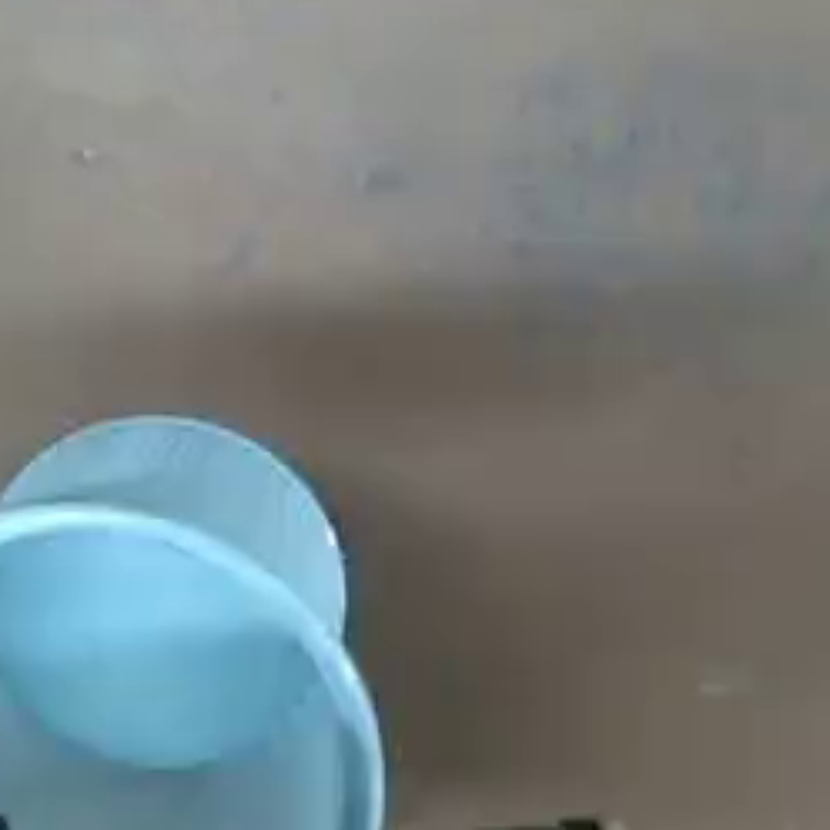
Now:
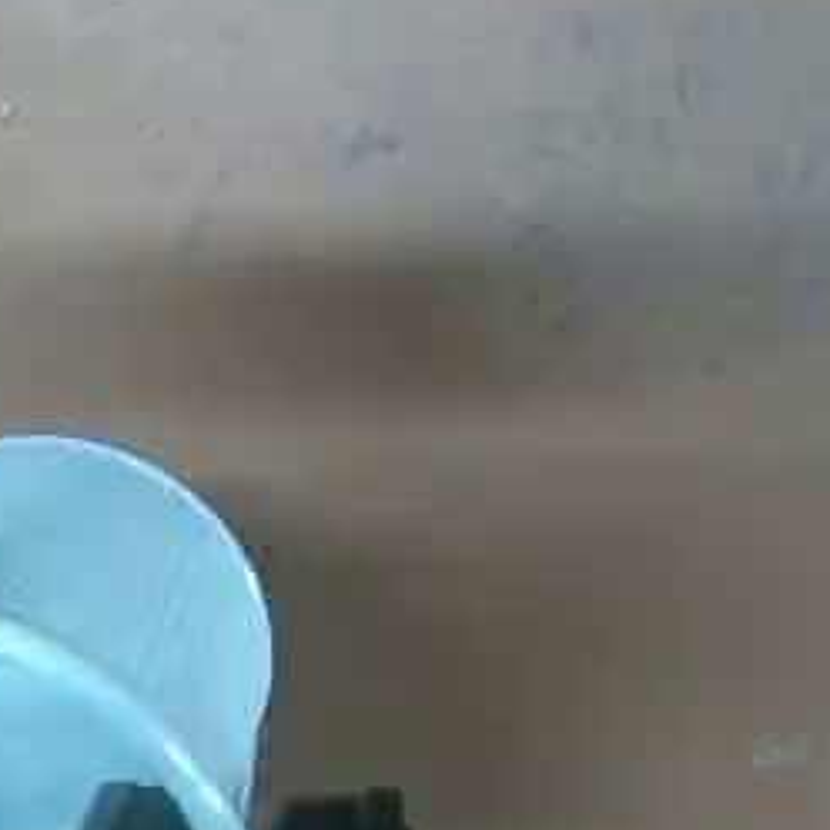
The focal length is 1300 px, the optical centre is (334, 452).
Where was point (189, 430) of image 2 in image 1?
[237, 416]
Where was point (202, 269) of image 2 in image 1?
[248, 285]
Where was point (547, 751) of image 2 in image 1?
[532, 680]
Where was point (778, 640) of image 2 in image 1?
[720, 586]
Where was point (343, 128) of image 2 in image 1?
[361, 171]
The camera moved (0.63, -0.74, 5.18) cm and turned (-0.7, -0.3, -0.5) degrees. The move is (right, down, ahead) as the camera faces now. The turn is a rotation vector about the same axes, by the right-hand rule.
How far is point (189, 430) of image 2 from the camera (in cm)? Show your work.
Same point in image 1: (237, 416)
Lens distortion: small
With the camera's turn undone = (237, 416) rotated by (0.7, 0.3, 0.5) degrees = (244, 399)
Disparity in x = 244 - 189 = 55 px
Pixels from centre = 244 - 334 = -90 px
Depth = (focal length * move right - pixels from centre * move ahead) / disparity = (1300 * 0.63 - (-90) * 5.18) / 55 = (819 - (-466.2)) / 55 = 1285.2 / 55 = 23.4 cm
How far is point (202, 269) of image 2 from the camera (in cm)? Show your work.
Same point in image 1: (248, 285)
Lens distortion: small
With the camera's turn undone = (248, 285) rotated by (0.7, 0.3, 0.5) degrees = (256, 268)
Disparity in x = 256 - 202 = 54 px
Pixels from centre = 256 - 334 = -78 px
Depth = (focal length * move right - pixels from centre * move ahead) / disparity = (1300 * 0.63 - (-78) * 5.18) / 54 = (819 - (-404.04)) / 54 = 1223.04 / 54 = 22.6 cm
